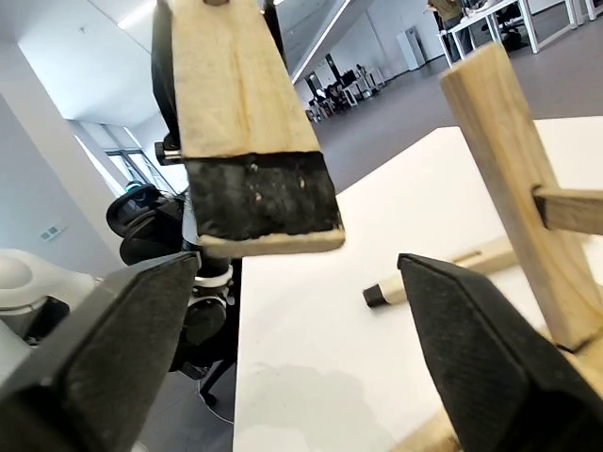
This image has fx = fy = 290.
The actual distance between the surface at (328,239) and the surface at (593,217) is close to 15.5 cm.
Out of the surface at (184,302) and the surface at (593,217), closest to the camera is the surface at (184,302).
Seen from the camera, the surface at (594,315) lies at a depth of 19.0 cm.
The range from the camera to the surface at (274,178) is 10.0 cm.
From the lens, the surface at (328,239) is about 9.7 cm away.
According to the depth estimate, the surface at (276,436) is 29.6 cm from the camera.
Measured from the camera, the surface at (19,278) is 22.7 cm away.
